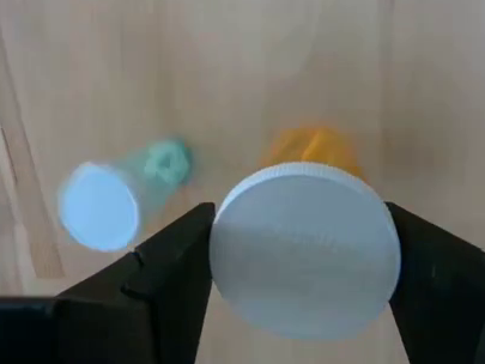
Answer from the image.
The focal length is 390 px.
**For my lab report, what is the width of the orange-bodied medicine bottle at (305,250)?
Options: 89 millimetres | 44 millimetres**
44 millimetres

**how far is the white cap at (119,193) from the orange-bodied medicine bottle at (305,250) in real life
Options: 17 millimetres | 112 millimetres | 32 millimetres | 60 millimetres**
60 millimetres

